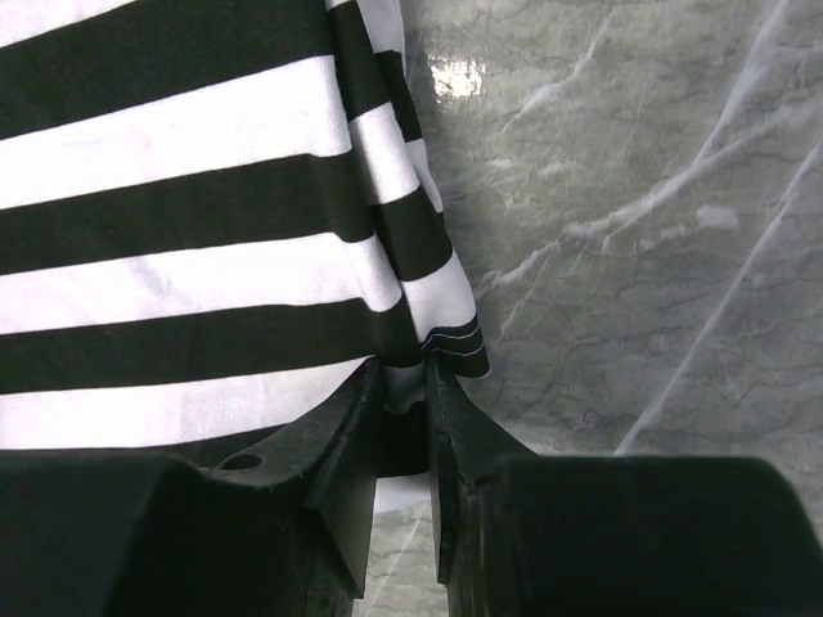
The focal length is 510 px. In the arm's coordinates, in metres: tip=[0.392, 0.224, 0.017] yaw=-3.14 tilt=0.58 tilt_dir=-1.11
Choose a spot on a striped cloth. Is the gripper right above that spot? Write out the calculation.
Striped cloth: pixel (224, 237)
Where the gripper would land: (403, 368)
Offset right in the image: about -0.045 m
Offset up in the image: about 0.040 m
Image right, in the arm's axes = (cos(yaw), sin(yaw)) = (cos(-3.14), sin(-3.14)) = (-1.000, -0.002)
Image up, in the arm's axes = (-sin(yaw), cos(yaw)) = (0.002, -1.000)
Move = offset right * image right + offset up * image up = -0.045 * (-1.000, -0.002) + 0.040 * (0.002, -1.000) = (0.045, -0.040) m
Target = tip + move = (0.392, 0.224) + (0.045, -0.040) = (0.437, 0.184) m
Distance to move = sqrt(0.045^2 + (-0.040)^2) = 0.060 m
Lined up (within 0.02 m)? 0.060 >= 0.02, so no
